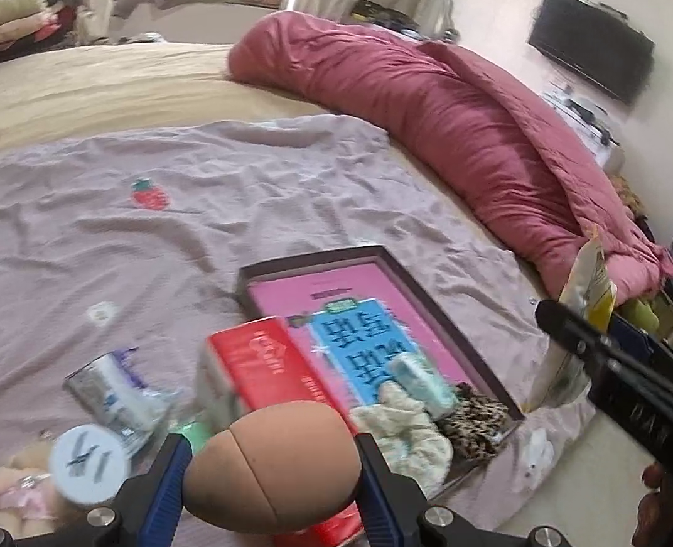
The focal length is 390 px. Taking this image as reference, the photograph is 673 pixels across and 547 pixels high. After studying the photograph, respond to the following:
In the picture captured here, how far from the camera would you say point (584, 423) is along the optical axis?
522 millimetres

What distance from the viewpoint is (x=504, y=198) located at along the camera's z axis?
2.460ft

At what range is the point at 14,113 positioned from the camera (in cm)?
63.9

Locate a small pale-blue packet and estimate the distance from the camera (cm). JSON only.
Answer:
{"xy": [424, 385], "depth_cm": 35.4}

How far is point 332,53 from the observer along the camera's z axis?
1.02m

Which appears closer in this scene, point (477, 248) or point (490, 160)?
point (477, 248)

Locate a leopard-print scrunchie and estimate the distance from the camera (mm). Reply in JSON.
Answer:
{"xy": [478, 426], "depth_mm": 353}

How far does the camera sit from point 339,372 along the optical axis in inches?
15.23

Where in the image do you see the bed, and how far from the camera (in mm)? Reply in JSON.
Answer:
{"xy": [164, 253], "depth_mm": 438}

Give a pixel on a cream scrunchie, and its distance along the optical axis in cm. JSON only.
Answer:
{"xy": [402, 441], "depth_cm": 31.5}

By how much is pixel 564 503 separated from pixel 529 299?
80.2cm

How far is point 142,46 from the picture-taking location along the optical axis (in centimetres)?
128.7

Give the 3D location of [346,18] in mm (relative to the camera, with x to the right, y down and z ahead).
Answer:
(195, -2277, 2887)

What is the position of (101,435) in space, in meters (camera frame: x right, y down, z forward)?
(-0.136, 0.091, 0.179)

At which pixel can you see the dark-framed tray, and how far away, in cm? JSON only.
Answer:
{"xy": [409, 284], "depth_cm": 51.8}

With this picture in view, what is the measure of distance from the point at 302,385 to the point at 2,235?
450 mm

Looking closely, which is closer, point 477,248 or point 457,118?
point 477,248

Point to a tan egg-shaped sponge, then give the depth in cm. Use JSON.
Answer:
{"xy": [274, 479], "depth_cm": 8.7}

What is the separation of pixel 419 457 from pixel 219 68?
1.34 metres

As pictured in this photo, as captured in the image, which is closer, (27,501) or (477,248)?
(27,501)

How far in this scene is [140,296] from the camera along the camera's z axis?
0.38 meters

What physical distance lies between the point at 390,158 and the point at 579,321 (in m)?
0.78

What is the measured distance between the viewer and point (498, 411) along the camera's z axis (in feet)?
1.25
